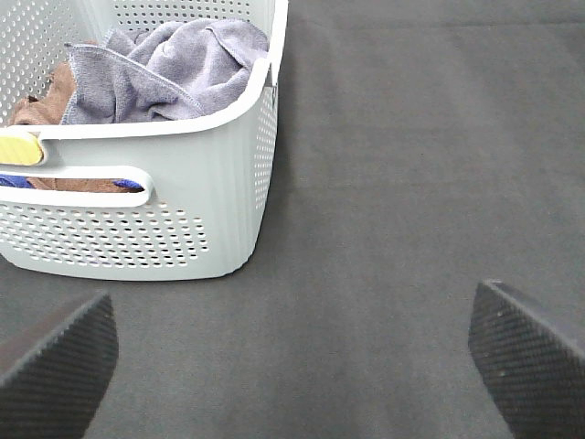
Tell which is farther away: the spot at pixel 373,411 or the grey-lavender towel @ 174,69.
grey-lavender towel @ 174,69

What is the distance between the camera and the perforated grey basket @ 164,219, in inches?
12.8

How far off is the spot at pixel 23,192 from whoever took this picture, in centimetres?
30.1

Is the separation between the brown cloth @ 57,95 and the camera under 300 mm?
no

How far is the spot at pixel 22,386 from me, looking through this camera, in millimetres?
81

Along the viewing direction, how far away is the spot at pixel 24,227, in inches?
13.2

